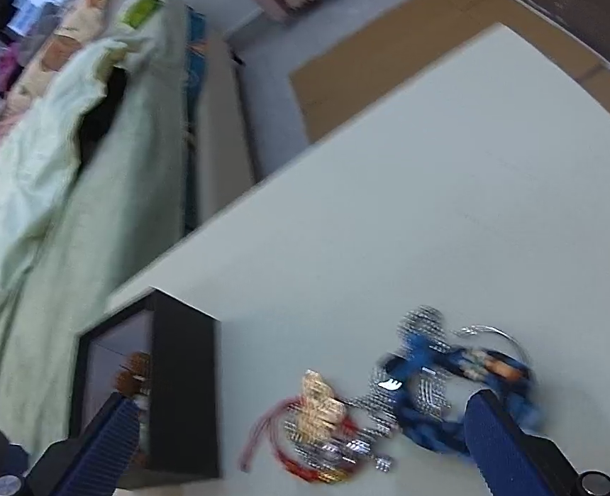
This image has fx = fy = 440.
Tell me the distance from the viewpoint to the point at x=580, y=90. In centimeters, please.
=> 20.9cm
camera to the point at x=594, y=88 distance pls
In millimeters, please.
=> 672mm
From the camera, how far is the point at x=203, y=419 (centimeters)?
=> 25.0cm
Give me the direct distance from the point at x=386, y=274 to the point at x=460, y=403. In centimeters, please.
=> 8.5cm
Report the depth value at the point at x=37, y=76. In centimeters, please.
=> 153.1cm
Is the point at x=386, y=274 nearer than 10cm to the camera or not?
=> no
